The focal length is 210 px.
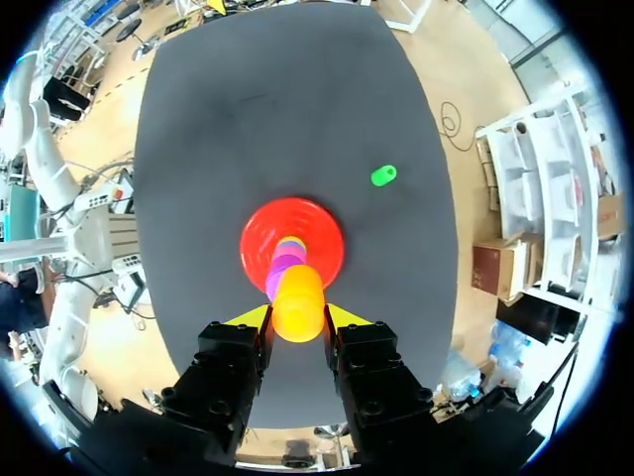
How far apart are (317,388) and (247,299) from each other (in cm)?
26.4

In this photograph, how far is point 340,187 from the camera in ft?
1.154

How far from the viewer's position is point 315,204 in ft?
1.098

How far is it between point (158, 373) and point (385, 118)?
2331mm

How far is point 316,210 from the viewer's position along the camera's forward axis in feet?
1.093

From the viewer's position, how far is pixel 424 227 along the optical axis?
0.355 m

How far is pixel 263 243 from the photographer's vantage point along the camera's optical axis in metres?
0.335

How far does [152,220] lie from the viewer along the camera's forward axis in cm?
35.3

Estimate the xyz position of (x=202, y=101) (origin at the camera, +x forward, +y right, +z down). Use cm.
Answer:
(33.9, -21.6, -27.3)

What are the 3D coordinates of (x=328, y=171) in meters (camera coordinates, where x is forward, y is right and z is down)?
(0.350, 0.040, -0.105)

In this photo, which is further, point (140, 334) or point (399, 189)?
point (140, 334)

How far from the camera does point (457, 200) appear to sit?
1.108 m

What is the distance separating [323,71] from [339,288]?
42.8 centimetres

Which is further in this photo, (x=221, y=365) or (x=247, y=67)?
(x=247, y=67)

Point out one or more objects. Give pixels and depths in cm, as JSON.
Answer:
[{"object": "green cylinder", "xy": [382, 176], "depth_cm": 31.3}, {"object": "orange cylinder", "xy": [297, 301], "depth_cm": 10.4}]

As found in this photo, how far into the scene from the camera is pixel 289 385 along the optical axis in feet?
1.237

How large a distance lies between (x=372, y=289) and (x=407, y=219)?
5.64 inches

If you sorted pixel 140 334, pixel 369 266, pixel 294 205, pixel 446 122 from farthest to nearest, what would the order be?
pixel 140 334 > pixel 446 122 > pixel 369 266 > pixel 294 205
